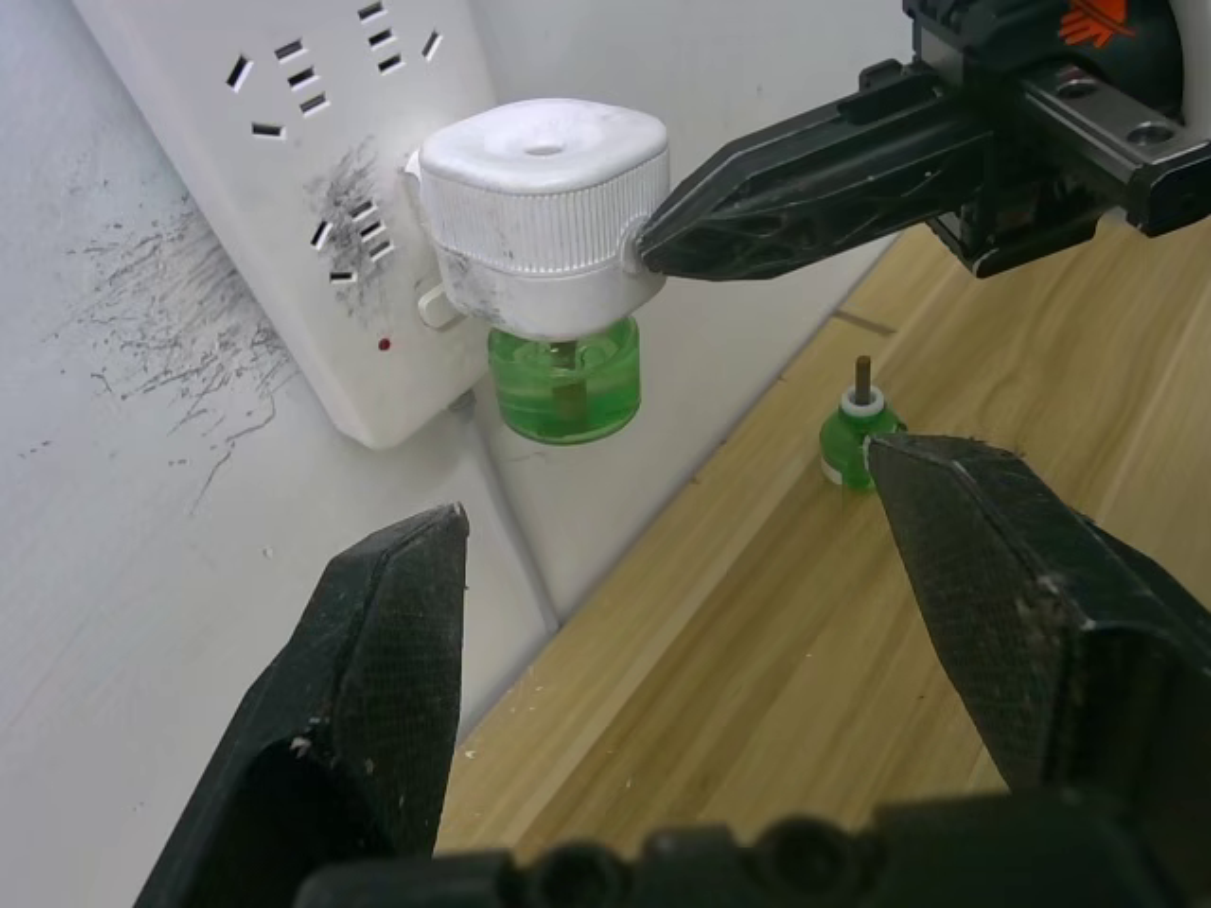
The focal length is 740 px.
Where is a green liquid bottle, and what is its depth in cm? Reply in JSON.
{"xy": [562, 384], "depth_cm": 21.0}
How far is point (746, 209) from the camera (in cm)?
15.6
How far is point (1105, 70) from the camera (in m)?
0.138
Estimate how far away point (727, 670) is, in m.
0.368
